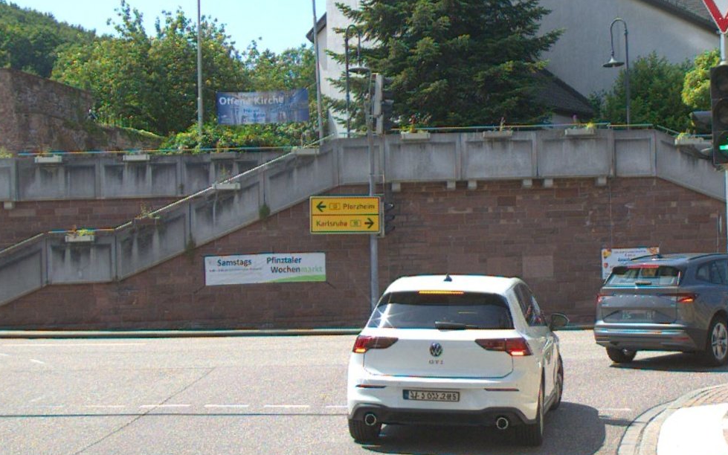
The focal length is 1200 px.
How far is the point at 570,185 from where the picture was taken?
35034mm

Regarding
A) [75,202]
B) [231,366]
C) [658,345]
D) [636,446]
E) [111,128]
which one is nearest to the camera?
[636,446]

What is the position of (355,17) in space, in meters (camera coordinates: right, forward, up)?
(-0.27, 44.03, 7.27)

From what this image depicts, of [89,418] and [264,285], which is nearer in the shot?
[89,418]

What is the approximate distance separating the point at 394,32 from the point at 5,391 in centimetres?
2844

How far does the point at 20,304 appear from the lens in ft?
116

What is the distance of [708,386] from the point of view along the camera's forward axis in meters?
14.9

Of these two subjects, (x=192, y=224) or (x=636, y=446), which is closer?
(x=636, y=446)

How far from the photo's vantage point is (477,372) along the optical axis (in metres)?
10.0

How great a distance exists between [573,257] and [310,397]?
2166 centimetres

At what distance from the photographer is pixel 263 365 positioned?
63.1 ft

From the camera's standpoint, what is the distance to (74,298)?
35.4m

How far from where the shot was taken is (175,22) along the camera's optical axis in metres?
57.5

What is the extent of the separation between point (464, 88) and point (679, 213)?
28.6 ft

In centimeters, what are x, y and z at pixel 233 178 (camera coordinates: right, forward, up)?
(-407, 3798, 147)

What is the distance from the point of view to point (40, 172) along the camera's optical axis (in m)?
38.2

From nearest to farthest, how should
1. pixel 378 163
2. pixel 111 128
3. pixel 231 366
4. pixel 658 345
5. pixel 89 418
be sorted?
pixel 89 418 → pixel 658 345 → pixel 231 366 → pixel 378 163 → pixel 111 128

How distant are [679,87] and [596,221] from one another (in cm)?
1410

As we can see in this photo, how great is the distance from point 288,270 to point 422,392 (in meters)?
25.0

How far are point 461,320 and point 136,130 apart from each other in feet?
165

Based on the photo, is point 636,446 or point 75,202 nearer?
point 636,446

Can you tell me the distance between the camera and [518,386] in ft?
32.5

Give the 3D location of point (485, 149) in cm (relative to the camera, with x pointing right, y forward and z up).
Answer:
(352, 3451, 215)
